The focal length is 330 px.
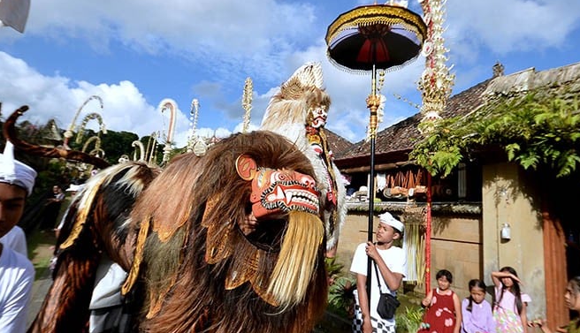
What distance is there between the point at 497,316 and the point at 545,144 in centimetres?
223

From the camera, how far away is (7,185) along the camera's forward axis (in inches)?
53.1

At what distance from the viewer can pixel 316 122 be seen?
8.26 ft

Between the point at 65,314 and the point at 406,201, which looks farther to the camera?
the point at 406,201

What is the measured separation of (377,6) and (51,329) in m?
3.52

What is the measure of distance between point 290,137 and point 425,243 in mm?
4505

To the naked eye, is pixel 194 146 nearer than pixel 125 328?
Yes

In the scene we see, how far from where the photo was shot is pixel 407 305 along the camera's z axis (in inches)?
226

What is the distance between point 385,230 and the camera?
127 inches

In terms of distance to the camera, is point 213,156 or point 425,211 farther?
point 425,211

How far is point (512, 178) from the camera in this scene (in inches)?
193

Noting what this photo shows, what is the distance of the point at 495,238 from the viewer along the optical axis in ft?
16.0

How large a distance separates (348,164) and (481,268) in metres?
4.25

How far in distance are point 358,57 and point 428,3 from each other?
436 cm

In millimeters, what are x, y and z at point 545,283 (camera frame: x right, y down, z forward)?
(3642, 1676, 4808)

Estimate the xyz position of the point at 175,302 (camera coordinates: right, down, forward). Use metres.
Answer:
(-0.45, 0.53, 1.28)

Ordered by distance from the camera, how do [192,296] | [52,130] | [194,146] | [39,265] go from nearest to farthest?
[192,296] < [194,146] < [39,265] < [52,130]

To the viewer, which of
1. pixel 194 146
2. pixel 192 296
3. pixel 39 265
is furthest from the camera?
pixel 39 265

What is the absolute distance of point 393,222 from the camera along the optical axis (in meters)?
3.28

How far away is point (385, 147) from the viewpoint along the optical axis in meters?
8.48

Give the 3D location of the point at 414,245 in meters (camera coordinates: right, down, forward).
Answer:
(2.29, 1.45, 6.16)

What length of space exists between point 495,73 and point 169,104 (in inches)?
521

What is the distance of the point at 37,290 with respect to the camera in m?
4.30
